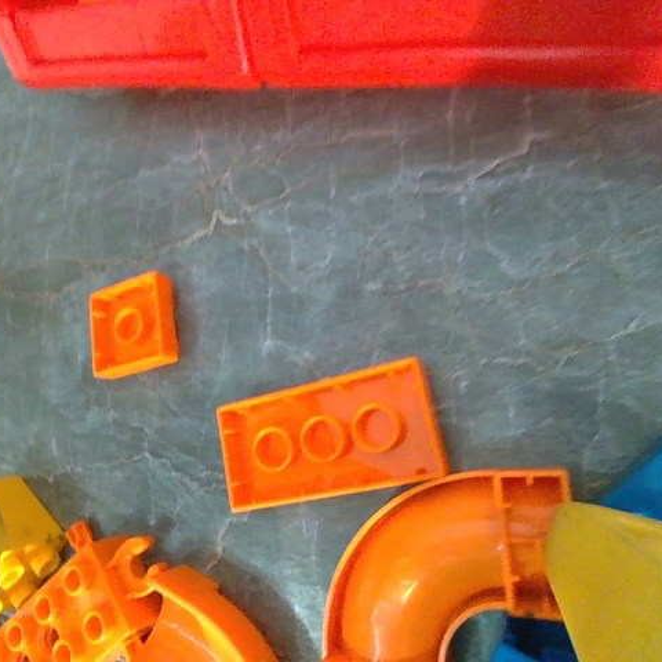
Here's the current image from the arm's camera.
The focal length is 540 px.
Which side of the orange arch, right or left from the camera's view, can a gripper come in from sideways with no risk of bumping the orange block located at [69, 607]?

right

Which side of the orange square, right or left, should a spoon go if it must sit between the orange square and the orange arch in the picture?

right

By the rule that equal-sized things look smaller with distance, which of two equal-sized objects at these positions would seem largest, the orange arch or the orange square?

the orange arch

If a conveyor moved the orange block located at [69, 607] sideways until it reached the gripper, would it carry the orange block located at [69, 607] left or right in the camera image?

right

Suppose a person claims the orange arch is closer to the lens than the orange square. Is that person right or wrong?

right

Is the orange square neither right of the centre nor in the exact middle of the photo?

yes

